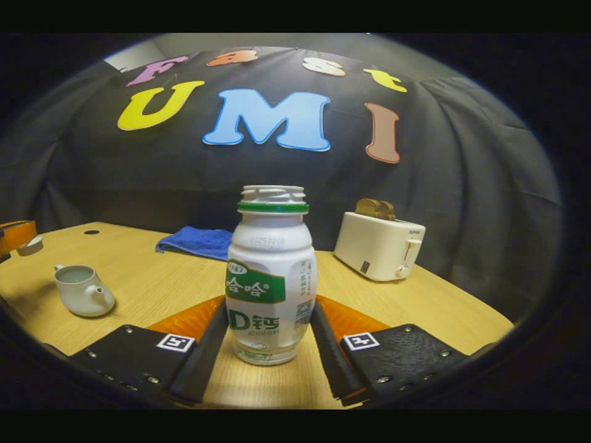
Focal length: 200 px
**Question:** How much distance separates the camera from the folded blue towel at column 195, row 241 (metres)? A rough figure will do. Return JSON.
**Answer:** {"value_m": 0.43}

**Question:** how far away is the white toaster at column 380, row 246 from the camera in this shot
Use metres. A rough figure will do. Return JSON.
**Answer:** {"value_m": 0.39}

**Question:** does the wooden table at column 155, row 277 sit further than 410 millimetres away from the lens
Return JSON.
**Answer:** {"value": false}

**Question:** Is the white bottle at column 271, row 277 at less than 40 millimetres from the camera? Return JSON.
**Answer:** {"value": false}

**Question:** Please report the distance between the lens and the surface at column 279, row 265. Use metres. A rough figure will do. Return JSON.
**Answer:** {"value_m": 0.10}

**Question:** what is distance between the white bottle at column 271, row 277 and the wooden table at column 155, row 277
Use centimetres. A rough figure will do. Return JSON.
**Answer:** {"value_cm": 29}

